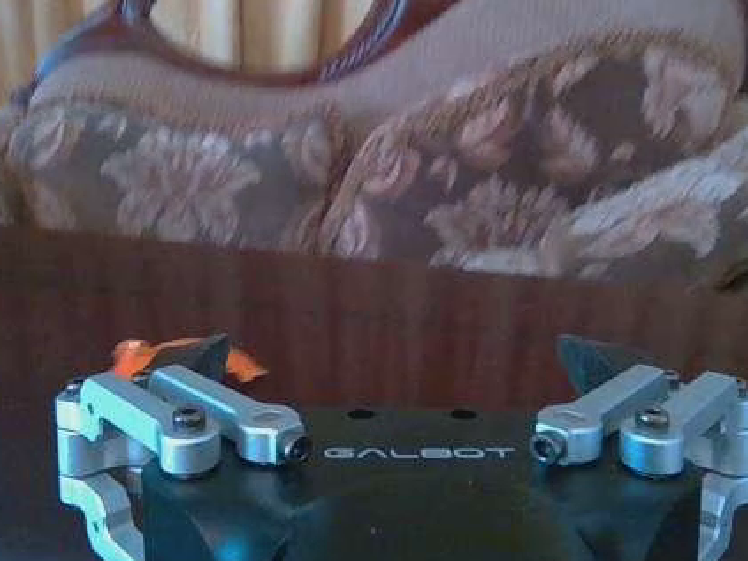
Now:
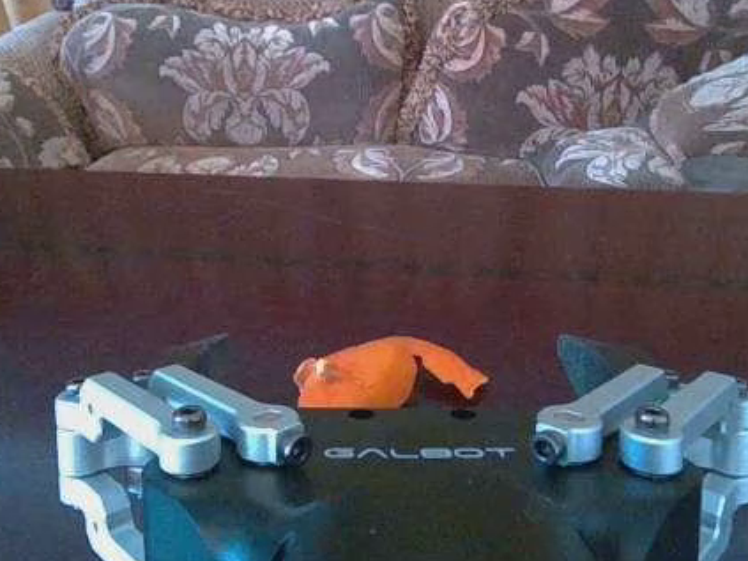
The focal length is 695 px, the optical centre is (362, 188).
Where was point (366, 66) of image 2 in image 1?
[294, 179]
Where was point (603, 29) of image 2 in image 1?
[504, 163]
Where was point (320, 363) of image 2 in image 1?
[140, 341]
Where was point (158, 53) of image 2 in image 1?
[102, 152]
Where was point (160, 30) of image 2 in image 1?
[106, 132]
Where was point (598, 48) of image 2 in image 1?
[499, 179]
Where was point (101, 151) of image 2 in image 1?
hidden
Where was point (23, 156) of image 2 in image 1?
out of view
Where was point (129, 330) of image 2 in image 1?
[9, 325]
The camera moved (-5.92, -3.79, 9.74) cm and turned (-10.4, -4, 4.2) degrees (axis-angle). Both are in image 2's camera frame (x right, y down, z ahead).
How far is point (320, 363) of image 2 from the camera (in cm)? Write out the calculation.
Same point in image 1: (140, 341)
Lens distortion: small
Corrected for the turn = (140, 341) rotated by (10.4, 4, -4.2) degrees = (204, 224)
Shift in y = 224 - 363 = -139 px
Pixels from centre = 224 - 188 = 36 px
Depth = (focal length * move down - pixels from centre * move ahead) / shift = (695 * (-3.79) - 36 * 9.74) / (-139) = (-2634.05 - 350.64) / (-139) = -2984.69 / (-139) = 21.5 cm
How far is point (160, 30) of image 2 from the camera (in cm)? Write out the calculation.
Same point in image 1: (106, 132)
Lens distortion: small
Corrected for the turn = (106, 132) rotated by (10.4, 4, -4.2) degrees = (145, 22)
Shift in x = 145 - 160 = -15 px
Pixels from centre = 145 - 362 = -217 px
Depth = (focal length * move right - pixels from centre * move ahead) / shift = (695 * (-5.92) - (-217) * 9.74) / (-15) = (-4114.4 - (-2113.58)) / (-15) = -2000.82 / (-15) = 133.4 cm
